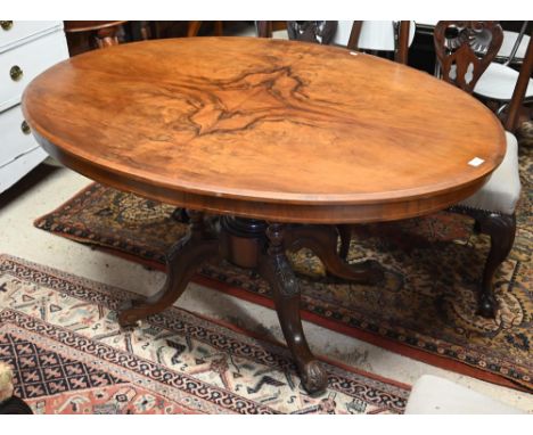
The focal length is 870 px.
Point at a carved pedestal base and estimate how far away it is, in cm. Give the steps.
Pixel: (269, 265)
Opposite edges: (169, 261), (376, 281)
Size in the image = sqrt((376 - 169)^2 + (281 - 261)^2) = 208 px
Physical size: about 66.0 cm
Distance = focal length * physical size / size in the image = 870 * 66.0 / 208 = 276.1 cm
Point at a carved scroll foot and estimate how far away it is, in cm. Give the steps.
Pixel: (290, 310)
Opposite edges: (268, 228), (316, 394)
Size in the image = sqrt((316 - 268)^2 + (394 - 228)^2) = 173 px
Physical size: about 54.1 cm
Distance = focal length * physical size / size in the image = 870 * 54.1 / 173 = 272.1 cm
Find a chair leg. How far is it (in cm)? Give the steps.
Pixel: (495, 255)
Opposite edges: (485, 317), (500, 215)
Size in the image = sqrt((500 - 485)^2 + (317 - 215)^2) = 103 px
Physical size: about 33.4 cm
Distance = focal length * physical size / size in the image = 870 * 33.4 / 103 = 282.1 cm
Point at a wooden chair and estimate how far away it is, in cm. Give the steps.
Pixel: (507, 174)
Opposite edges: (470, 22), (493, 316)
Size in the image = sqrt((493 - 470)^2 + (316 - 22)^2) = 295 px
Physical size: about 100.8 cm
Distance = focal length * physical size / size in the image = 870 * 100.8 / 295 = 297.3 cm
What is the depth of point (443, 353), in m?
2.861
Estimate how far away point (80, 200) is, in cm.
365.7
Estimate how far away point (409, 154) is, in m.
2.291
